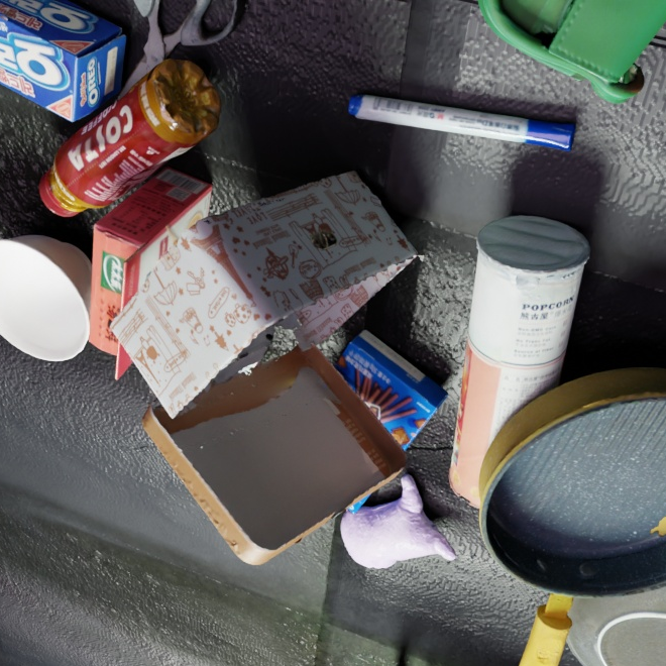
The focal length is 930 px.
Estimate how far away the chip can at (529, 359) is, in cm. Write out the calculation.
Edges: (512, 216), (477, 507)
True span parallel to the image plane ~ 20.6 cm
Span in the image = sqrt((512 - 477)**2 + (507 - 216)**2) = 293 px
Distance = focal length * true span / span in the image = 930 * 20.6 / 293 = 65.4 cm
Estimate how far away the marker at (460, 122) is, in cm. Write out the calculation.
Edges: (347, 105), (573, 138)
True span parallel to the image plane ~ 14.5 cm
Span in the image = sqrt((573 - 347)**2 + (138 - 105)**2) = 228 px
Distance = focal length * true span / span in the image = 930 * 14.5 / 228 = 59.1 cm
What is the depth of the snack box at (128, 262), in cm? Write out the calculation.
Edges: (176, 170), (89, 341)
True span parallel to the image plane ~ 14.6 cm
Span in the image = sqrt((176 - 89)**2 + (341 - 170)**2) = 192 px
Distance = focal length * true span / span in the image = 930 * 14.6 / 192 = 70.7 cm
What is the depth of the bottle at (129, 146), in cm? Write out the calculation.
Edges: (48, 208), (208, 79)
True span parallel to the image plane ~ 15.1 cm
Span in the image = sqrt((208 - 48)**2 + (208 - 79)**2) = 206 px
Distance = focal length * true span / span in the image = 930 * 15.1 / 206 = 68.2 cm
